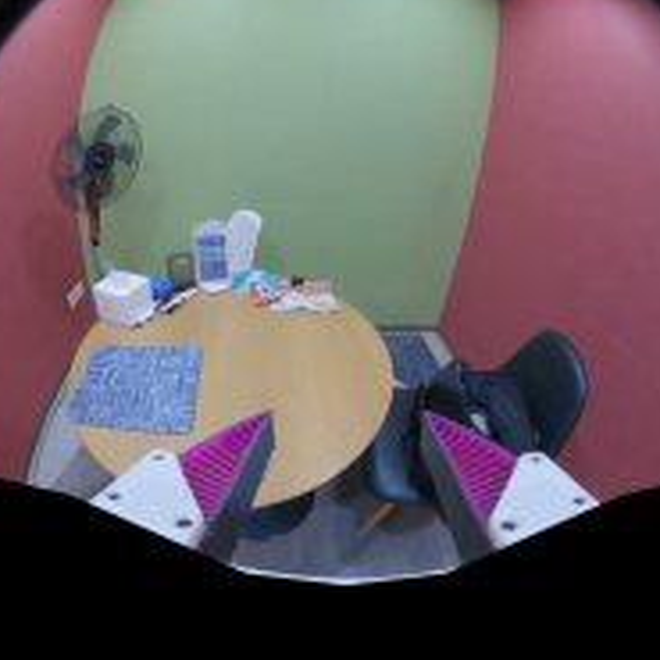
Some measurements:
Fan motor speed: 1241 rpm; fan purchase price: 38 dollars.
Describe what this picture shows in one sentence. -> An open two-jaw gripper faces a wooden table holding a patterned mat and various small items, with a fan and a dark chair nearby in a room with green and red walls.
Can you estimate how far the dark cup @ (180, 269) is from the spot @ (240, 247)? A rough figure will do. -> 0.43 m
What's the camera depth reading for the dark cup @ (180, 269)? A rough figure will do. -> 0.85 m
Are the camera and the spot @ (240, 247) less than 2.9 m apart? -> Yes
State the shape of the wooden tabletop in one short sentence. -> The tabletop is round.
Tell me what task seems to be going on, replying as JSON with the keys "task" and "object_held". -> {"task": "unclear; an open gripper faces a table with assorted items", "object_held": null}
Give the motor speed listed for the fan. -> 1241 rpm
